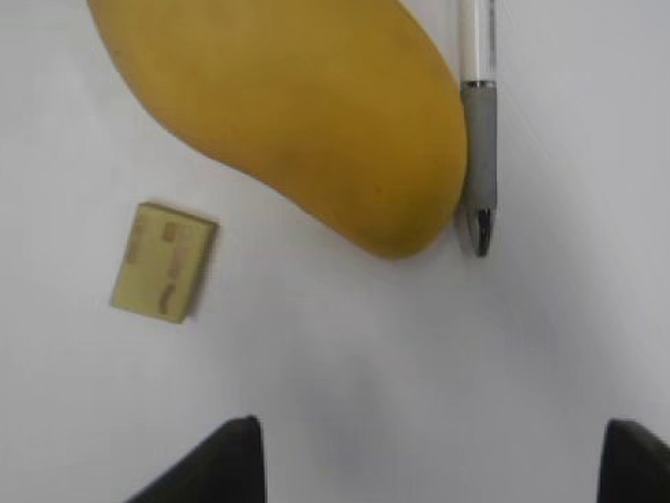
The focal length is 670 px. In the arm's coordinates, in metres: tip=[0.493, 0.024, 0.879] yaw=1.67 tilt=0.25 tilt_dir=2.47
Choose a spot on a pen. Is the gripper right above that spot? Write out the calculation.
Pen: pixel (472, 29)
Spot straight below the gripper: (370, 324)
Offset right in the image ≈ 0.030 m
Offset up in the image ≈ 0.091 m
Image right, in the arm's axes = (cos(yaw), sin(yaw)) = (cos(1.67), sin(1.67)) = (-0.099, 0.995)
Image up, in the arm's axes = (-sin(yaw), cos(yaw)) = (-0.995, -0.099)
Move = offset right × image right + offset up × image up = 0.030 × (-0.099, 0.995) + 0.091 × (-0.995, -0.099) = (-0.094, 0.021) m
Goal = tip + move = (0.493, 0.024) + (-0.094, 0.021) = (0.399, 0.045) m
Length of the move = √((-0.094)² + 0.021²) = 0.096 m
Lined up (within 0.02 m)? 0.096 ≥ 0.02, so no
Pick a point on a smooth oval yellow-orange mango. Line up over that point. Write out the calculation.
Smooth oval yellow-orange mango: pixel (314, 88)
Spot straight below the gripper: (370, 324)
Offset right in the image ≈ -0.018 m
Offset up in the image ≈ 0.069 m
Image right, in the arm's axes = (cos(yaw), sin(yaw)) = (cos(1.67), sin(1.67)) = (-0.099, 0.995)
Image up, in the arm's axes = (-sin(yaw), cos(yaw)) = (-0.995, -0.099)
Move = offset right × image right + offset up × image up = -0.018 × (-0.099, 0.995) + 0.069 × (-0.995, -0.099) = (-0.067, -0.025) m
Goal = tip + move = (0.493, 0.024) + (-0.067, -0.025) = (0.426, -0.001) m
Length of the move = √((-0.067)² + (-0.025)²) = 0.072 m
Lined up to begin with (within 0.02 m)? 0.072 ≥ 0.02, so no
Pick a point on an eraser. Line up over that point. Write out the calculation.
Eraser: pixel (172, 241)
Spot straight below the gripper: (370, 324)
Offset right in the image ≈ -0.058 m
Offset up in the image ≈ 0.029 m
Image right, in the arm's axes = (cos(yaw), sin(yaw)) = (cos(1.67), sin(1.67)) = (-0.099, 0.995)
Image up, in the arm's axes = (-sin(yaw), cos(yaw)) = (-0.995, -0.099)
Move = offset right × image right + offset up × image up = -0.058 × (-0.099, 0.995) + 0.029 × (-0.995, -0.099) = (-0.023, -0.061) m
Goal = tip + move = (0.493, 0.024) + (-0.023, -0.061) = (0.470, -0.037) m
Length of the move = √((-0.023)² + (-0.061)²) = 0.065 m
Lined up to begin with (within 0.02 m)? 0.065 ≥ 0.02, so no
